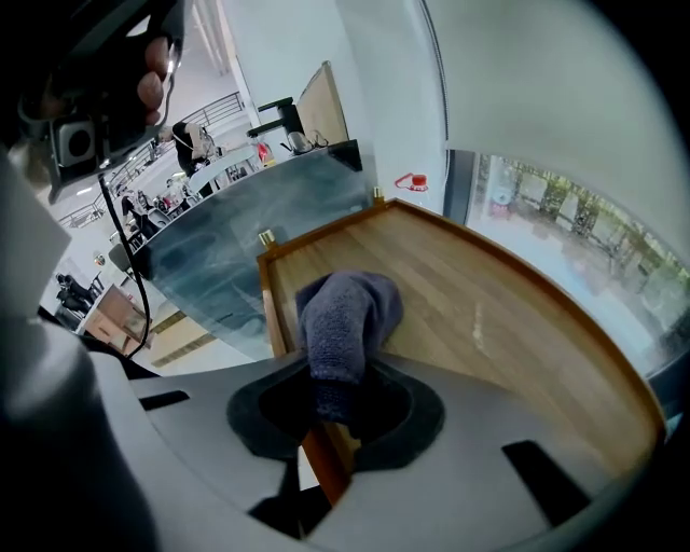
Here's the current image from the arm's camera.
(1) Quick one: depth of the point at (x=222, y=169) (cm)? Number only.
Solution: 116.2
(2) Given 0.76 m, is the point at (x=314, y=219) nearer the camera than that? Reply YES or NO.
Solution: YES
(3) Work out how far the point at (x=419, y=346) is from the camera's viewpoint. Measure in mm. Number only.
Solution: 129
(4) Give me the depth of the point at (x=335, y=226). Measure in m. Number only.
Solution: 0.287
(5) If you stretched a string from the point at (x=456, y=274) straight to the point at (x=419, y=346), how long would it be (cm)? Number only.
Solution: 10.3
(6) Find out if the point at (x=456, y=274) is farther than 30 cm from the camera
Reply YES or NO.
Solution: NO
